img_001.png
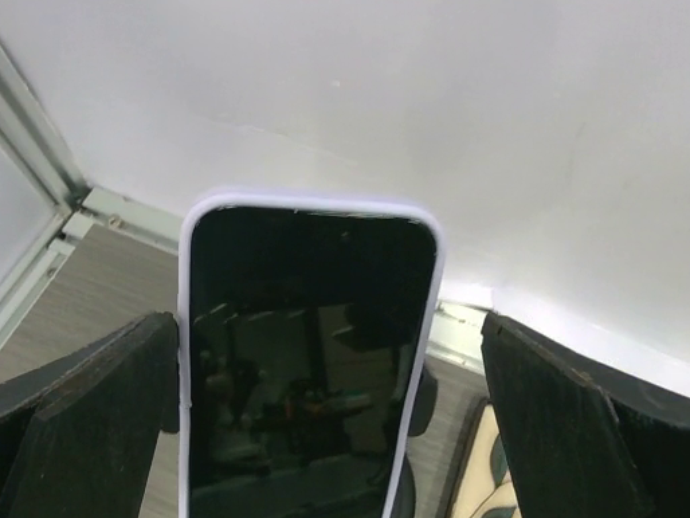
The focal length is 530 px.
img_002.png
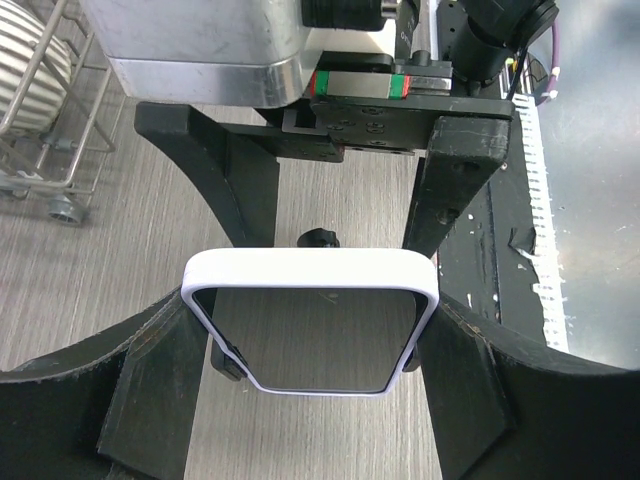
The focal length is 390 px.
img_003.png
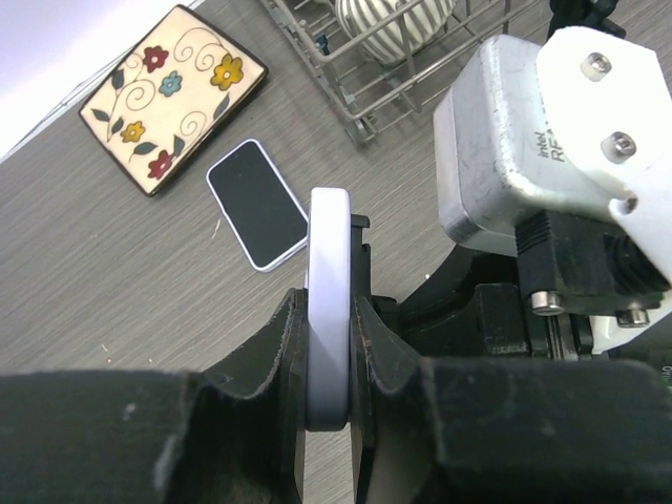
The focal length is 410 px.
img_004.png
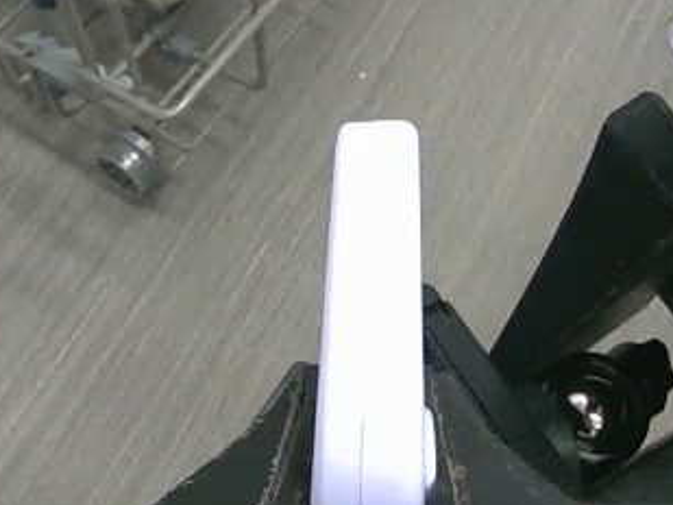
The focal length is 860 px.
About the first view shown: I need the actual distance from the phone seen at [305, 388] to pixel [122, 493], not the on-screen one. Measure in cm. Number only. 6.2
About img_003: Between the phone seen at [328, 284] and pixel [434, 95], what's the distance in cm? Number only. 32.3
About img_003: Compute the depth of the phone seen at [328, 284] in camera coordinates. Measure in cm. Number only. 12.2
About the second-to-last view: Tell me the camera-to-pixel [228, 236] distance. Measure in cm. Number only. 45.3
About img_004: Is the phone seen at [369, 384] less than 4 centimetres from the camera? no
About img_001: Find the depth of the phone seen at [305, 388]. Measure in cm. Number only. 16.0
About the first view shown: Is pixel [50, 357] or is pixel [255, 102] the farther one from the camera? pixel [50, 357]
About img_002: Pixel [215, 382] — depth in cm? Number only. 33.6
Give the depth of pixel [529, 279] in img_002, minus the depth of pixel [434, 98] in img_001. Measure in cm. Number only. 13.1
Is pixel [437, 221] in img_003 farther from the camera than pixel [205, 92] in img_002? yes
